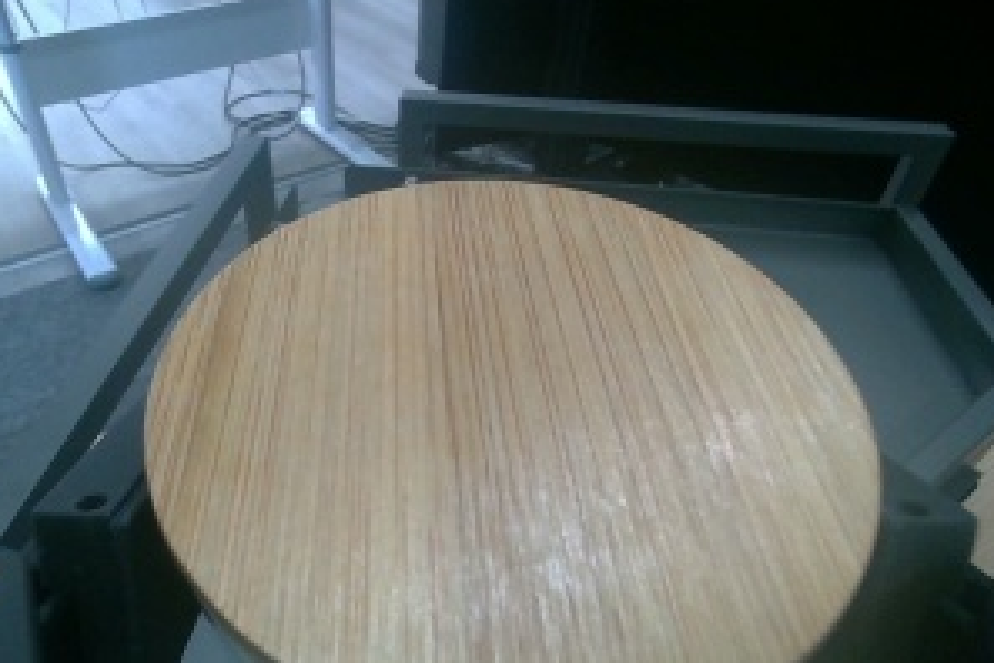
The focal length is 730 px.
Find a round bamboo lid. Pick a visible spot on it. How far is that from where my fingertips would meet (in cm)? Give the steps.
Where the fingertips would meet: pixel (463, 426), depth: about 11.4 cm
Round bamboo lid: pixel (513, 460), depth: about 5.9 cm
Forward = object depth - fingertip depth = 5.9 - 11.4 = -5.5 cm
Right of the fingertips: about 0.0 cm
Down from the fingertips: about -0.1 cm
Total distance = sqrt(forward^2 + right^2 + down^2) = sqrt((-5.5)^2 + 0.0^2 + (-0.1)^2) = 5.5 cm
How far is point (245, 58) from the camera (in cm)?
182.1
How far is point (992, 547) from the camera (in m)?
0.381
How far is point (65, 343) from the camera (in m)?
1.388
